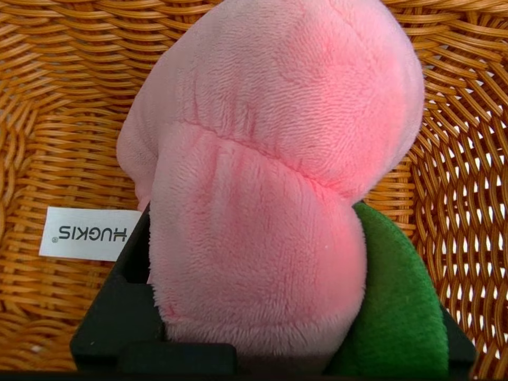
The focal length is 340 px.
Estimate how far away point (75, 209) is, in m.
0.192
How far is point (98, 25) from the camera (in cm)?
16.2
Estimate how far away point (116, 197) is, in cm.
19.7
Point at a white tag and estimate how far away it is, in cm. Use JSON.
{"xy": [88, 233], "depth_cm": 18.8}
